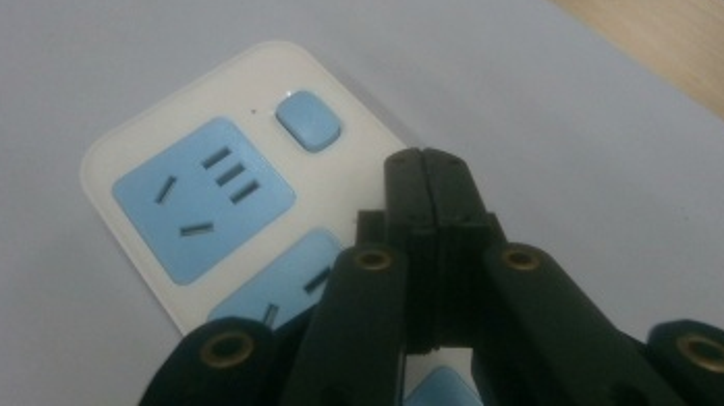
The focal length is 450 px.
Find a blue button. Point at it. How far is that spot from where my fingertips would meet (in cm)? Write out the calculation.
Where the fingertips would meet: pixel (416, 183), depth: about 11.2 cm
Blue button: pixel (310, 121), depth: about 12.4 cm
Forward = object depth - fingertip depth = 12.4 - 11.2 = 1.2 cm
Right of the fingertips: about -2.8 cm
Down from the fingertips: about -1.6 cm
Distance = sqrt(forward^2 + right^2 + down^2) = sqrt(1.2^2 + (-2.8)^2 + (-1.6)^2) = 3.4 cm
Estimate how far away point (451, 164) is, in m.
0.10
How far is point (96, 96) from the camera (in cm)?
15.6
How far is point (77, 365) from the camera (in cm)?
12.1
